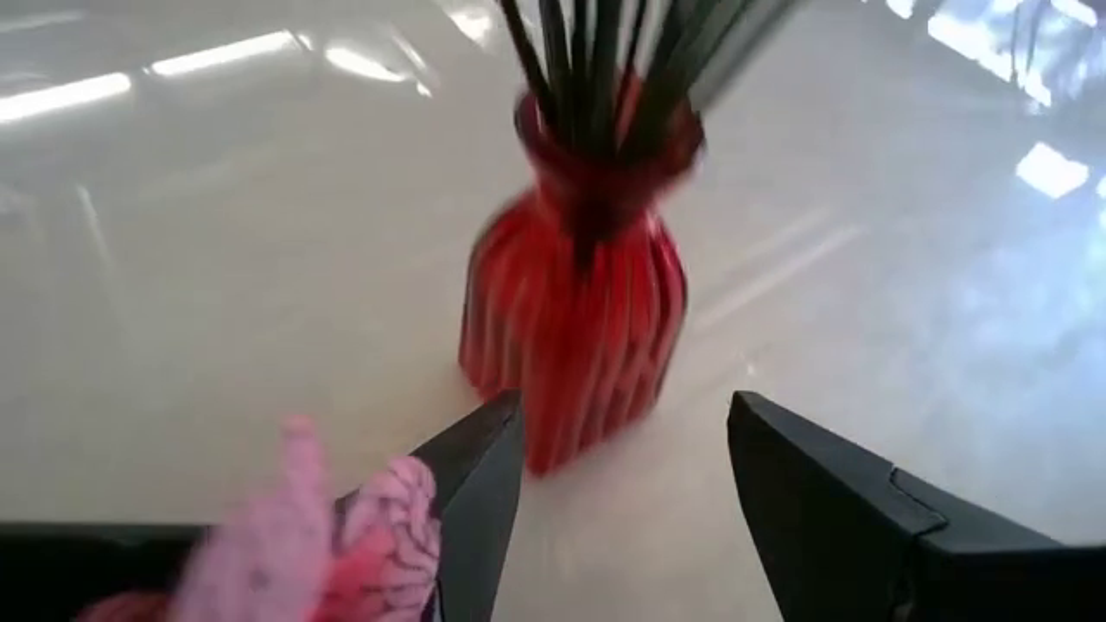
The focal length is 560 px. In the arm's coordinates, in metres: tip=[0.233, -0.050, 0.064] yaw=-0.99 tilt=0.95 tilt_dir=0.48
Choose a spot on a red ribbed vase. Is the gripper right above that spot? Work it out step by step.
Red ribbed vase: pixel (579, 337)
Spot straight below the gripper: (555, 516)
Error right in the image: about -0.003 m
Error up in the image: about 0.027 m
Image right, in the arm's axes = (cos(yaw), sin(yaw)) = (cos(-0.99), sin(-0.99)) = (0.549, -0.836)
Image up, in the arm's axes = (-sin(yaw), cos(yaw)) = (0.836, 0.549)
Move = error right * image right + error up * image up = -0.003 * (0.549, -0.836) + 0.027 * (0.836, 0.549) = (0.021, 0.017) m
Target = tip + move = (0.233, -0.050) + (0.021, 0.017) = (0.254, -0.033) m
Distance to move = sqrt(0.021^2 + 0.017^2) = 0.027 m
Lined up (within 0.02 m)? 0.027 >= 0.02, so no
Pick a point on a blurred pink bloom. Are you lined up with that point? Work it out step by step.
Blurred pink bloom: pixel (337, 545)
Spot straight below the gripper: (555, 516)
Error right in the image: about -0.036 m
Error up in the image: about -0.035 m
Image right, in the arm's axes = (cos(yaw), sin(yaw)) = (cos(-0.99), sin(-0.99)) = (0.549, -0.836)
Image up, in the arm's axes = (-sin(yaw), cos(yaw)) = (0.836, 0.549)
Move = error right * image right + error up * image up = -0.036 * (0.549, -0.836) + (-0.035) * (0.836, 0.549) = (-0.049, 0.011) m
Target = tip + move = (0.233, -0.050) + (-0.049, 0.011) = (0.184, -0.039) m
Distance to move = sqrt((-0.049)^2 + 0.011^2) = 0.050 m
Lined up (within 0.02 m)? 0.050 >= 0.02, so no
